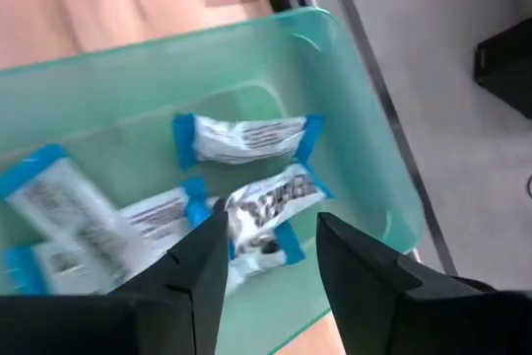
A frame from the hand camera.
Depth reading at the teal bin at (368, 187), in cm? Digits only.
17.7
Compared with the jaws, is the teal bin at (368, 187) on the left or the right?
right
